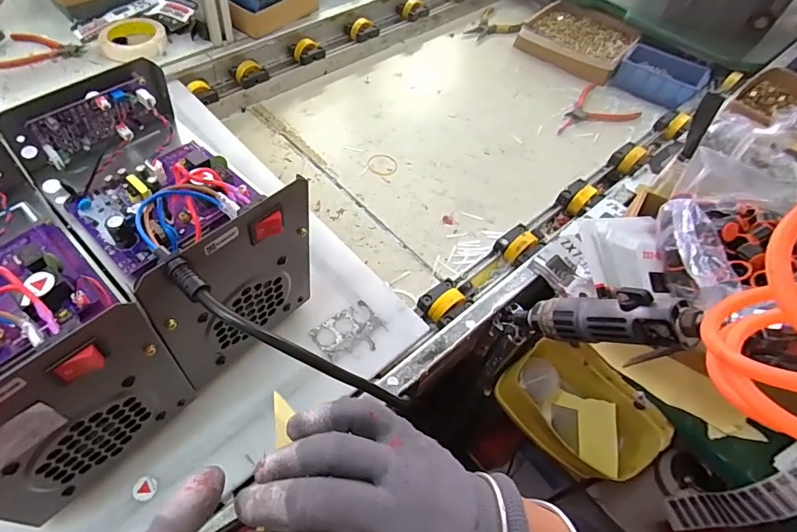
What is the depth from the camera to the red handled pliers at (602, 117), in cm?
85.0
